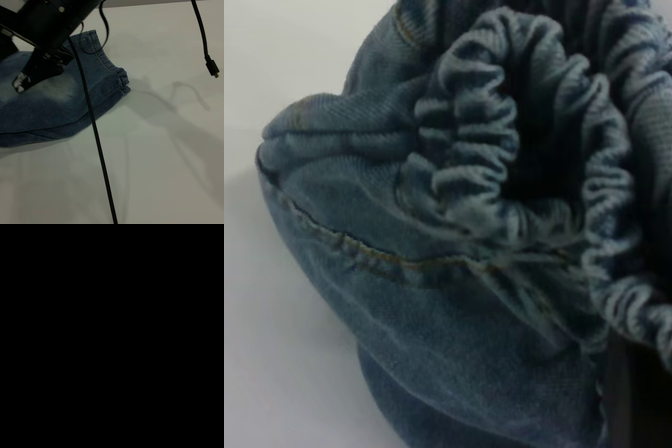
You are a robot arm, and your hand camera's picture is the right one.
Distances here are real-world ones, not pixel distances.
* **distance between the spot at (224, 150) and the spot at (312, 356):** 130mm
* **Distance (the spot at (255, 40), the spot at (302, 287)):** 161mm
* **range to the spot at (645, 389):** 95mm
* **the spot at (255, 40) distance from viewpoint:** 371mm
* **straight-line distance the spot at (645, 389) to the spot at (231, 164):** 296mm
* **the spot at (224, 150) camera distance:** 338mm
* **the spot at (312, 356) range from camera:** 329mm
